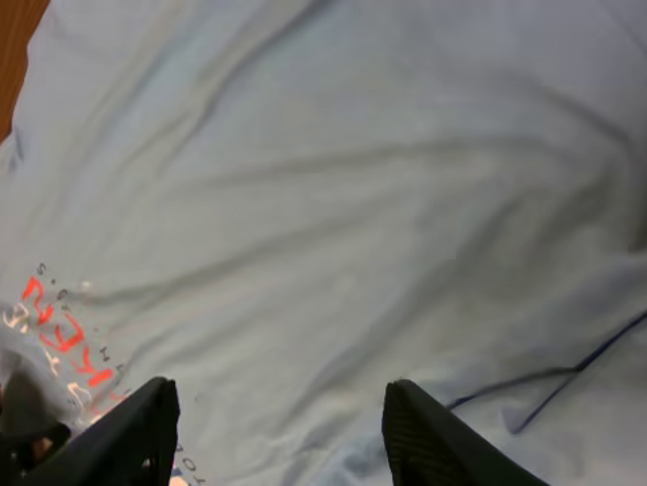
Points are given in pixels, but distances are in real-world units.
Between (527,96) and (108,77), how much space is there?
0.235m

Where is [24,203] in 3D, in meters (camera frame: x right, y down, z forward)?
(-0.259, -0.035, 0.353)

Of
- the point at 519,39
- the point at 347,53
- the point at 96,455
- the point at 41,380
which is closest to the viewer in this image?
the point at 96,455

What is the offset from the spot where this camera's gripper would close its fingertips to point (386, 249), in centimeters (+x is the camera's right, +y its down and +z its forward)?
(4.0, -3.2, 12.2)

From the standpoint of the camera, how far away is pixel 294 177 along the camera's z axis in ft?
0.740

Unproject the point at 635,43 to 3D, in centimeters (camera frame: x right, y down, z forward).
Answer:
(10.0, -6.4, 15.1)

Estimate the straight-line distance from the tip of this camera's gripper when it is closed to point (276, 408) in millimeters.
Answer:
215

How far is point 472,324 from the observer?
0.689ft

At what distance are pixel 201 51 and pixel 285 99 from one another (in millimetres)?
56

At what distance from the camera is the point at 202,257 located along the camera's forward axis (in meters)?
0.276

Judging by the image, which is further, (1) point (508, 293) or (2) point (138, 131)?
(2) point (138, 131)

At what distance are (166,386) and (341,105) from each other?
6.02 inches

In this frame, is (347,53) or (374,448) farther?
(374,448)

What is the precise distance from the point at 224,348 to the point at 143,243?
9.3 cm

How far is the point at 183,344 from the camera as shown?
0.315 metres

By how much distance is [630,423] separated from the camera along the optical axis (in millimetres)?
194

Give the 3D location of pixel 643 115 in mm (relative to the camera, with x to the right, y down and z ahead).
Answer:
(106, -43, 156)

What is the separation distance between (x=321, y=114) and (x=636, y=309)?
0.492 feet

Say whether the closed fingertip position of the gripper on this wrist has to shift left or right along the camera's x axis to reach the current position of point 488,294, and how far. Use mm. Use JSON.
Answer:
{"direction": "right", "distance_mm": 82}

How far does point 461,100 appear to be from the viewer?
17.8 cm

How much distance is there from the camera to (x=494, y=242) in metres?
0.192

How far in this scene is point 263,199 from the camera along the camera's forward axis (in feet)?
0.784

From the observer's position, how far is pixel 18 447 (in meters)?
0.431

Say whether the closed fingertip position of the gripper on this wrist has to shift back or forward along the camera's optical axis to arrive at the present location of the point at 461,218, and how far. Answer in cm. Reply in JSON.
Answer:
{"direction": "forward", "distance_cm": 10.1}

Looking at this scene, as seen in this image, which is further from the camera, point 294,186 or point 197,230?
point 197,230

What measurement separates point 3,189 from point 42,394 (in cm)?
24.8

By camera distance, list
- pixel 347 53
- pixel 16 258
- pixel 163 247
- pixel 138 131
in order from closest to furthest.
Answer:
pixel 347 53 → pixel 138 131 → pixel 163 247 → pixel 16 258
